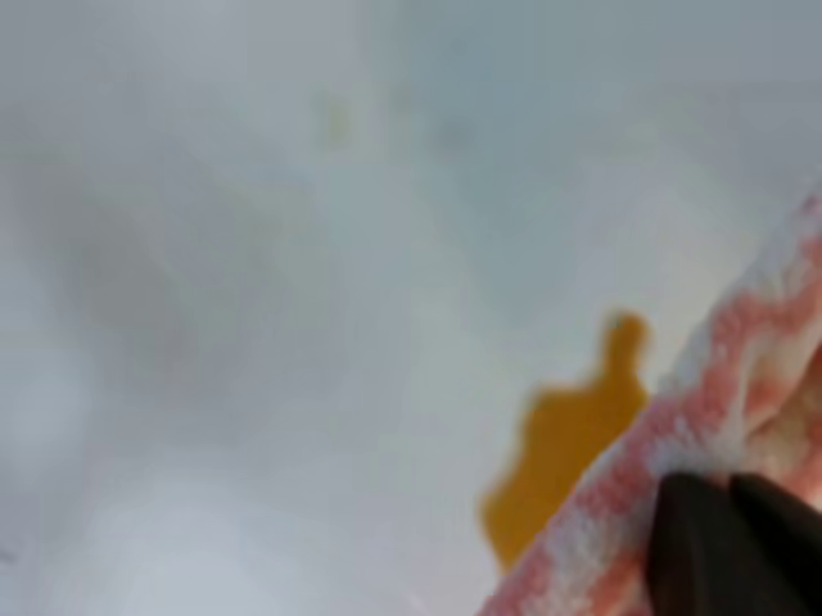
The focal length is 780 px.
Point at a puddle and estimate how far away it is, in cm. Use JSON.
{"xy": [565, 449], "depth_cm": 27.4}
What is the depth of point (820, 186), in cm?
25.5
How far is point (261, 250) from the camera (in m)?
0.33
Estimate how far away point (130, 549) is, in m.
0.33
